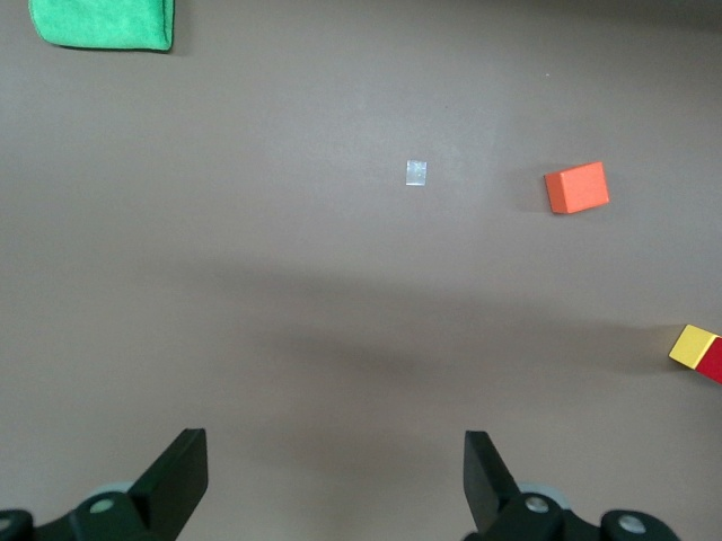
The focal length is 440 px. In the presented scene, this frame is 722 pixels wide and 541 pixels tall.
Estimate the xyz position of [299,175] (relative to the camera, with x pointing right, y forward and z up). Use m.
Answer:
(-0.081, 0.546, 0.125)

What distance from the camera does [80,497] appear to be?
0.64 m

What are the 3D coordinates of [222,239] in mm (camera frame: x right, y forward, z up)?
(-183, 564, 46)

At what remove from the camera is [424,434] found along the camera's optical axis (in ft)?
1.99

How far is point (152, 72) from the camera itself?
0.53 metres

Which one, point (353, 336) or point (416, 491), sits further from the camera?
point (416, 491)

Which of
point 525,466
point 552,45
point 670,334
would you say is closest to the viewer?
point 552,45

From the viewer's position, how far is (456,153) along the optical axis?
537mm

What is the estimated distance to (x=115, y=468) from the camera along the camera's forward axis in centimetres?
63.1

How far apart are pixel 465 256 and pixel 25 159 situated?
0.57 meters

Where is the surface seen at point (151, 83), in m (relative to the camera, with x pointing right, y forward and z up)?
(-0.260, 0.531, 0.235)

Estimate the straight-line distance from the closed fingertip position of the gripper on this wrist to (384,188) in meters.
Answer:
0.42

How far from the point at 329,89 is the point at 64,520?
509 millimetres

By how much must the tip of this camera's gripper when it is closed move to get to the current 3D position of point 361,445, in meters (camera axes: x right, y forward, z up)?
(0.006, 0.449, -0.177)

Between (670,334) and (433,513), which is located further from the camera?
(433,513)

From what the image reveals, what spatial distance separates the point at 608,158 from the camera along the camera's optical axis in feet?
1.75

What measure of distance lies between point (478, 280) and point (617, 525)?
0.48 metres

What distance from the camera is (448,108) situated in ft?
1.73

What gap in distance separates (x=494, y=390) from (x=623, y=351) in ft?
0.58

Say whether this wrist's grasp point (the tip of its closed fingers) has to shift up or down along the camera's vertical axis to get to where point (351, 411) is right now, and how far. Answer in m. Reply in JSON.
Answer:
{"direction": "down", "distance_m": 0.127}

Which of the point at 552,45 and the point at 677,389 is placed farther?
the point at 677,389

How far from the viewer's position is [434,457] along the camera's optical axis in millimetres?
613

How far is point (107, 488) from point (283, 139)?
568 mm

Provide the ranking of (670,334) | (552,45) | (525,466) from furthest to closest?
(525,466) → (670,334) → (552,45)

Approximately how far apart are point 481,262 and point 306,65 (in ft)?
1.06

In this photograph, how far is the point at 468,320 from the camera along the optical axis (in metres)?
0.58

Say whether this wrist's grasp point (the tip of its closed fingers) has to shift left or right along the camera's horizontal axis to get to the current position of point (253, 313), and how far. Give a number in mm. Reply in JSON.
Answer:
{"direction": "left", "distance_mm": 138}
